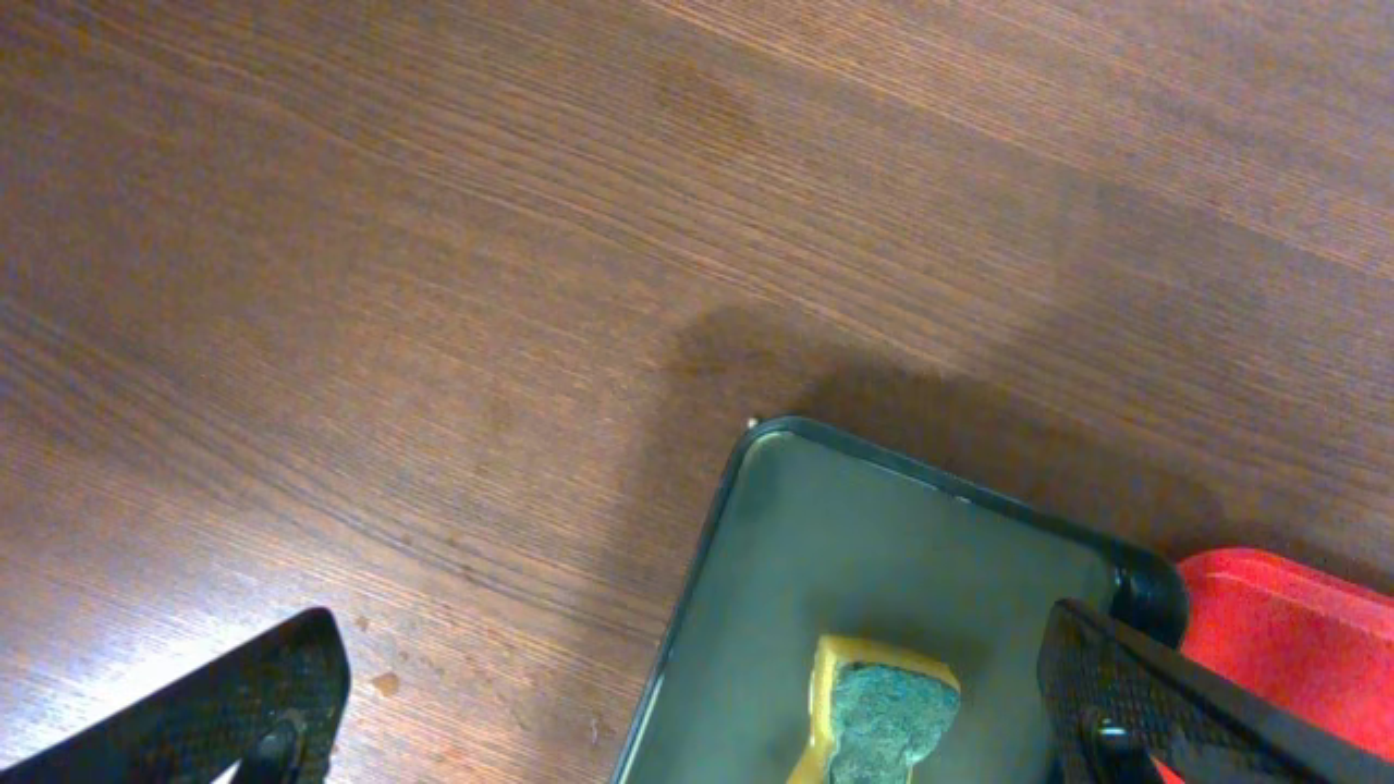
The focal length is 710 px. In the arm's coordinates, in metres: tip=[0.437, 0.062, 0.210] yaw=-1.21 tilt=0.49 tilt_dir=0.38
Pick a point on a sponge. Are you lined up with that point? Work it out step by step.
Sponge: pixel (883, 693)
Going straight down, the gripper lands at: (703, 487)
Gap right in the picture ≈ 0.073 m
Gap up in the picture ≈ -0.079 m
Picture right, in the arm's axes = (cos(yaw), sin(yaw)) = (cos(-1.21), sin(-1.21)) = (0.353, -0.936)
Picture up, in the arm's axes = (-sin(yaw), cos(yaw)) = (0.936, 0.353)
Move = gap right × picture right + gap up × picture up = 0.073 × (0.353, -0.936) + (-0.079) × (0.936, 0.353) = (-0.048, -0.096) m
New position = tip + move = (0.437, 0.062) + (-0.048, -0.096) = (0.389, -0.034) m
Distance to move = √((-0.048)² + (-0.096)²) = 0.107 m
Lined up (within 0.02 m)? 0.107 ≥ 0.02, so no
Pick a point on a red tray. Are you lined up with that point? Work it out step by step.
Red tray: pixel (1290, 630)
Going straight down, the gripper lands at: (703, 487)
Gap right in the picture ≈ 0.260 m
Gap up in the picture ≈ -0.062 m
Picture right, in the arm's axes = (cos(yaw), sin(yaw)) = (cos(-1.21), sin(-1.21)) = (0.353, -0.936)
Picture up, in the arm's axes = (-sin(yaw), cos(yaw)) = (0.936, 0.353)
Move = gap right × picture right + gap up × picture up = 0.260 × (0.353, -0.936) + (-0.062) × (0.936, 0.353) = (0.034, -0.265) m
New position = tip + move = (0.437, 0.062) + (0.034, -0.265) = (0.471, -0.203) m
Distance to move = √(0.034² + (-0.265)²) = 0.267 m
Lined up (within 0.02 m)? 0.267 ≥ 0.02, so no
